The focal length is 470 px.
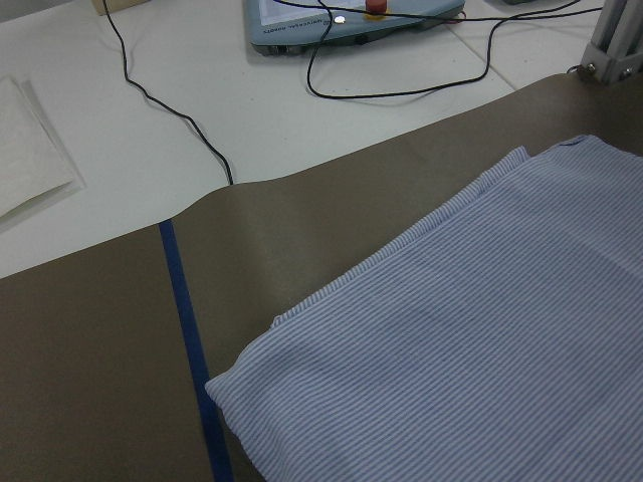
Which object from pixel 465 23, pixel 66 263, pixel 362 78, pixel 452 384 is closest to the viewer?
pixel 452 384

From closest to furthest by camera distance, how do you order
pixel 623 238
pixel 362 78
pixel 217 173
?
pixel 623 238
pixel 217 173
pixel 362 78

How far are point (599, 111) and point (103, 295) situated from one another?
0.396 m

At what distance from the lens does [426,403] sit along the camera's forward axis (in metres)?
0.248

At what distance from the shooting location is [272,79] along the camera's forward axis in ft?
2.032

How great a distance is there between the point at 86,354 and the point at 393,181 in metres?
0.242

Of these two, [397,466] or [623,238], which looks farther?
[623,238]

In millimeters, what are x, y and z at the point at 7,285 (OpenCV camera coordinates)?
(-227, 30, 337)

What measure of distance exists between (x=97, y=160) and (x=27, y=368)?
334 mm

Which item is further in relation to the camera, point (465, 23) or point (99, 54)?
point (99, 54)

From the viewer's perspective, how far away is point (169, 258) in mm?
334

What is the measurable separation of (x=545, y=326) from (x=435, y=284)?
0.217 ft

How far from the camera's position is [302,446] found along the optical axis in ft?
0.754

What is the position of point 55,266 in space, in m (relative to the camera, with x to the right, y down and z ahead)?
(-0.195, 0.017, 0.342)

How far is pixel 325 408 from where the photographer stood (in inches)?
9.52

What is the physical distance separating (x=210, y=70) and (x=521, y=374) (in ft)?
1.857

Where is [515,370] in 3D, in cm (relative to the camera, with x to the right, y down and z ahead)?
(10.7, 7.0, 25.8)

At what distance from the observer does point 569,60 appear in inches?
22.59

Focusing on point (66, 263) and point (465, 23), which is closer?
point (66, 263)

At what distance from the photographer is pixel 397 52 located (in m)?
0.621

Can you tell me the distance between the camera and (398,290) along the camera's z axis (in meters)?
0.285

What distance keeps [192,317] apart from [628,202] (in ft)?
0.988

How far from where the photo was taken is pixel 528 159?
13.67 inches
